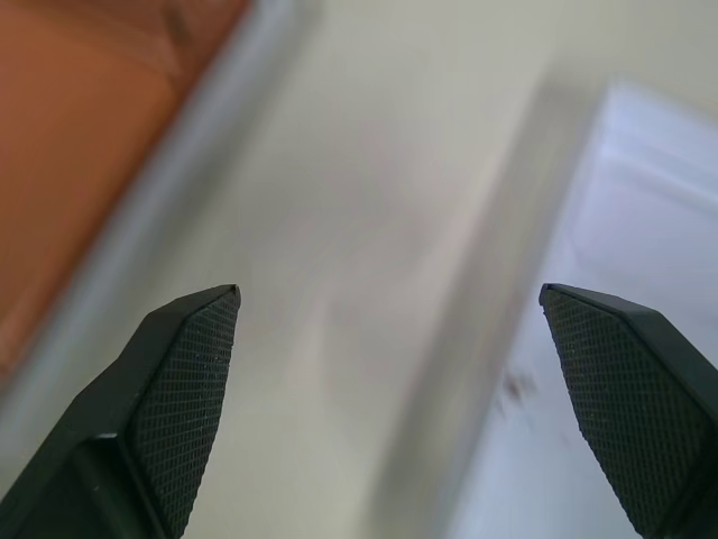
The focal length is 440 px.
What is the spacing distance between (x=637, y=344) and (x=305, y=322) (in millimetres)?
103

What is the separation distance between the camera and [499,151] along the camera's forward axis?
0.175m

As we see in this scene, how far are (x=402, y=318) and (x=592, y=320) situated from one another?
8.0 cm

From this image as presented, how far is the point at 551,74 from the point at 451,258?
0.094m

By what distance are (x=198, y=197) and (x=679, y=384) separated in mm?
148

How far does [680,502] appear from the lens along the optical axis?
61mm

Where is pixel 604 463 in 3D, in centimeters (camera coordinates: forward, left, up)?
(7.8, -4.5, -3.5)

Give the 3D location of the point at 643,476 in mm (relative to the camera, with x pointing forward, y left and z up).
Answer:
(68, -45, -32)

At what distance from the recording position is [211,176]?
0.163 metres

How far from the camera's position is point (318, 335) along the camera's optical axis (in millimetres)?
151

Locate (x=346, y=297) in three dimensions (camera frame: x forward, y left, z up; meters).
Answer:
(0.157, 0.002, -0.010)

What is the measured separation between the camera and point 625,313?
0.076m

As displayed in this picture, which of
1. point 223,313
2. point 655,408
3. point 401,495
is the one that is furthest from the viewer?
point 401,495

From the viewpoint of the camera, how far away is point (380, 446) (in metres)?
0.144

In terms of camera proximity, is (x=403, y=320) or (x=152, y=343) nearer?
(x=152, y=343)

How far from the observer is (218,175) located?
0.163 meters

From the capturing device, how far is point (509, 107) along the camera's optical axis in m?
0.180

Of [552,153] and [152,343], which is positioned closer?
[152,343]

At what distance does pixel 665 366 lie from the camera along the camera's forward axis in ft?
0.211

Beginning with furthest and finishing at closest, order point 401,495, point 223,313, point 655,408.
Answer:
point 401,495 → point 223,313 → point 655,408

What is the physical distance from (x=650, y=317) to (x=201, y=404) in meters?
0.079

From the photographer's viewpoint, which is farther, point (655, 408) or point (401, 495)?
point (401, 495)
